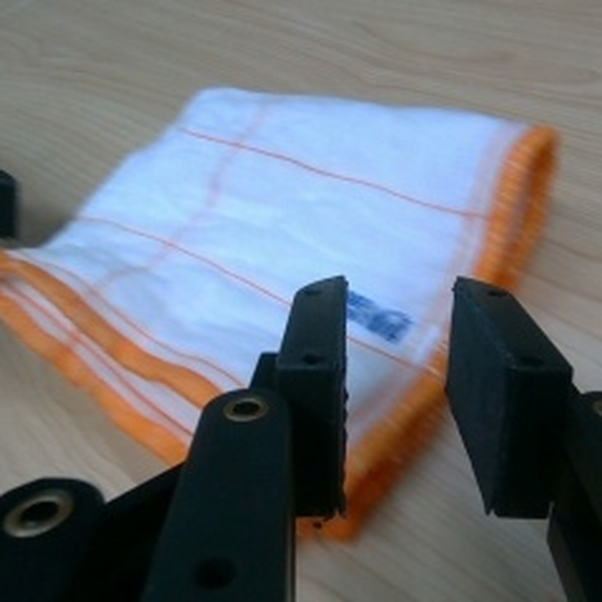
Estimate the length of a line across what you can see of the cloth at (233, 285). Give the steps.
Physical span ~ 12.2 cm
Edge pixels: (145, 443), (336, 102)
Apparent span = sqrt((336 - 145)**2 + (443 - 102)**2) = 391 px
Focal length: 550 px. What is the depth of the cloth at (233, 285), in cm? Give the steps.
Depth = focal length * physical span / apparent span = 550 * 12.2 / 391 = 17.2 cm
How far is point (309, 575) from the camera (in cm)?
12.9
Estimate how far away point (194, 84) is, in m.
0.29
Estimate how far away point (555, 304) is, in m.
0.16
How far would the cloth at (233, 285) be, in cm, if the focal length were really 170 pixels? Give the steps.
Depth = focal length * physical span / apparent span = 170 * 12.2 / 391 = 5.3 cm
